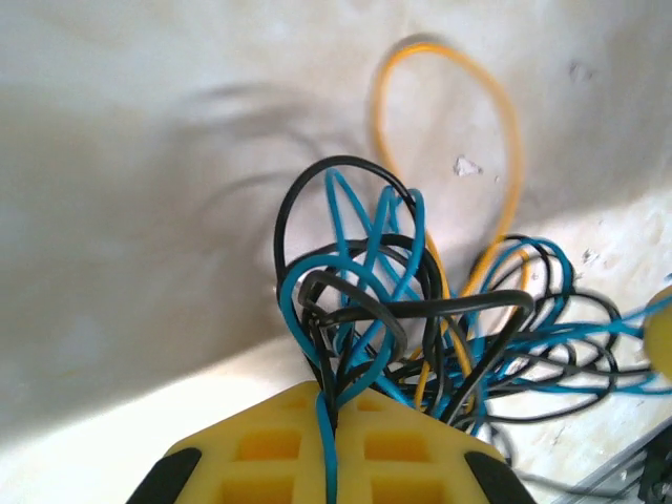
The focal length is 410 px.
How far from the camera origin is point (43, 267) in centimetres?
8.2

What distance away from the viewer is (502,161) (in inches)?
5.01

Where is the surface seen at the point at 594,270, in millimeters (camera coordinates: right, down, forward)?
(109, 6, 168)

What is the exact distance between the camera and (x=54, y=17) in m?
0.07

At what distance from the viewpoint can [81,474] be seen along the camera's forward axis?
0.10m

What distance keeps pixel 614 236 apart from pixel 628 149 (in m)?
0.04

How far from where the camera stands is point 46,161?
0.08 m

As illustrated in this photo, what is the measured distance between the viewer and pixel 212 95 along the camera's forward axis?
86 mm

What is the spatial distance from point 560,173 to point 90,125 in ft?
0.46

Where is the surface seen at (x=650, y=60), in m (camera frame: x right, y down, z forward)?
(0.113, -0.069, 0.144)

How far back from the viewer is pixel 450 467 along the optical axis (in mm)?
61

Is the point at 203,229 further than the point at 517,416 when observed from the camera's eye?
No

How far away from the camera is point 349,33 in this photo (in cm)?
9.4

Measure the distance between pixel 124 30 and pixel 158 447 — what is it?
0.315 feet

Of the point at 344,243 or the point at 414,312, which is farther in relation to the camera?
the point at 344,243

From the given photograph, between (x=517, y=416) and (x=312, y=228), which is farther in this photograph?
(x=517, y=416)

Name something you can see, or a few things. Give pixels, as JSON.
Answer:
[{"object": "orange cable", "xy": [513, 139]}, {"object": "blue cable", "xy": [358, 273]}]

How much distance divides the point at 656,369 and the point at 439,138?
0.08 m
